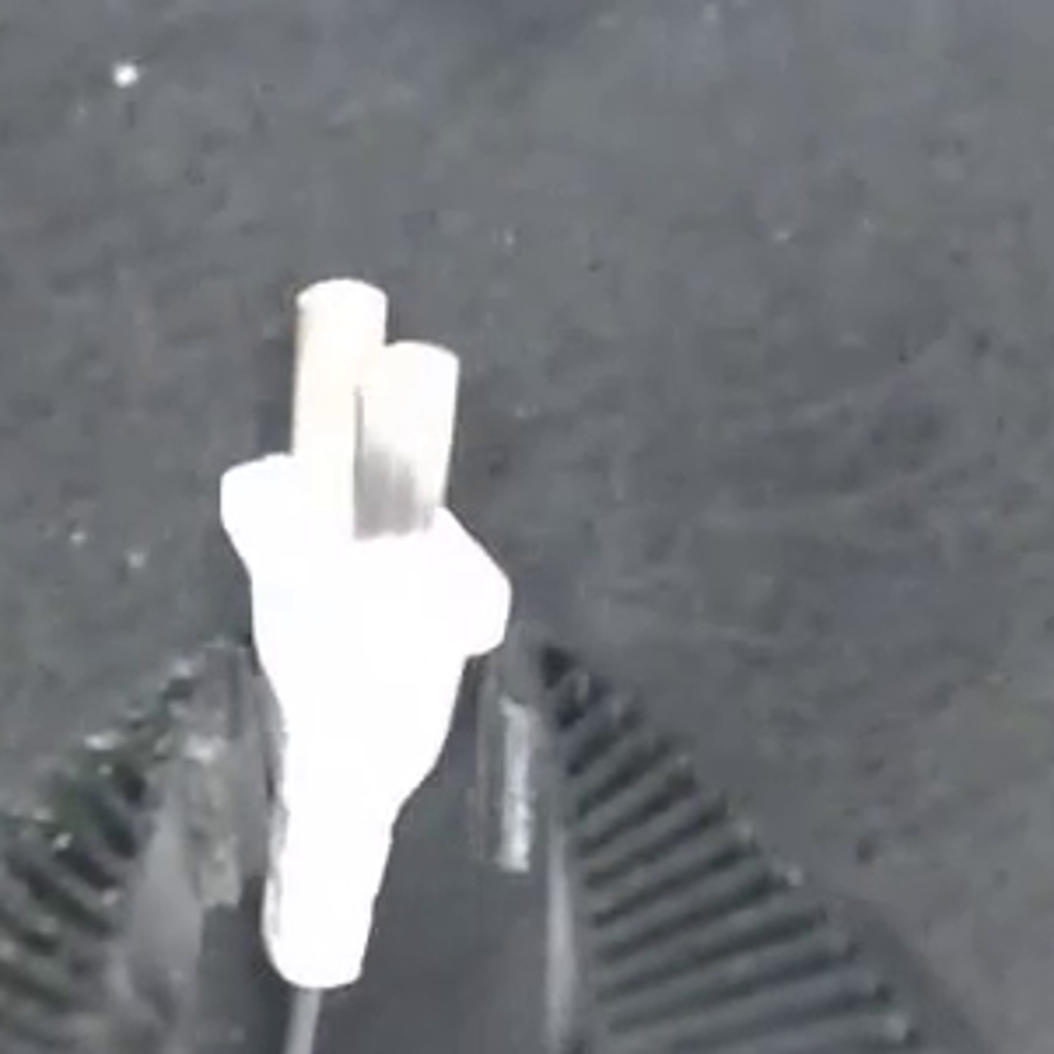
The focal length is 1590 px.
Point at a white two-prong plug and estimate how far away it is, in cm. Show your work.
Position in the image: (376, 597)
Edges: (256, 641), (507, 616)
Apparent size = √((507 - 256)² + (641 - 616)²) = 252 px
True size ≈ 1.8 cm
Distance from the camera = focal length × true size / apparent size = 1590 × 1.8 / 252 = 11.4 cm
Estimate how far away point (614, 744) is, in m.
0.111
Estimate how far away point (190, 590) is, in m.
0.118
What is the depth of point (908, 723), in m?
0.138
